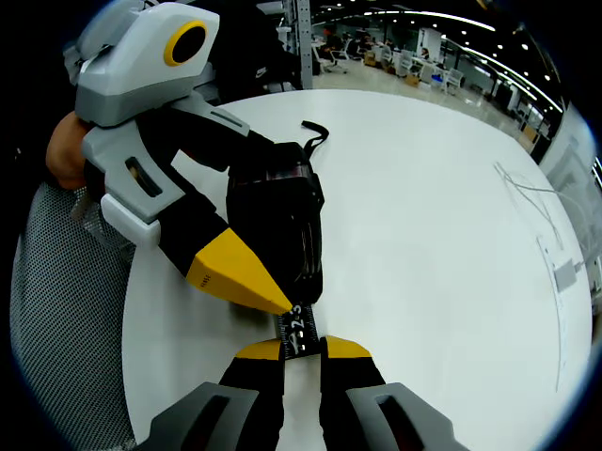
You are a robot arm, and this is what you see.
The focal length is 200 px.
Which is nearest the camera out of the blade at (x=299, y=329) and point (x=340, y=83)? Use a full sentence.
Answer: Of the blade at (x=299, y=329) and point (x=340, y=83), the one in front from the camera's view is the blade at (x=299, y=329).
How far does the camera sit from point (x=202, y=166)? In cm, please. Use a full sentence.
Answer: The estimated depth of point (x=202, y=166) from the camera is 23.4 cm.
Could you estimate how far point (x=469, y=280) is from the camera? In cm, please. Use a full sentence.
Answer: Point (x=469, y=280) sits 13.5 cm from the camera.
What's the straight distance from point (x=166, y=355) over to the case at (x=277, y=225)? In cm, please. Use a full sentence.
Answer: The distance from point (x=166, y=355) to the case at (x=277, y=225) is 14.7 cm.
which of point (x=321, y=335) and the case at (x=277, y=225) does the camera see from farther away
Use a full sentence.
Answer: Looking at point (x=321, y=335) and the case at (x=277, y=225), the one further back is point (x=321, y=335).
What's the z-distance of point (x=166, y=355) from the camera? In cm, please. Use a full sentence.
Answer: Point (x=166, y=355) lies at roughly 11.5 cm from the camera.
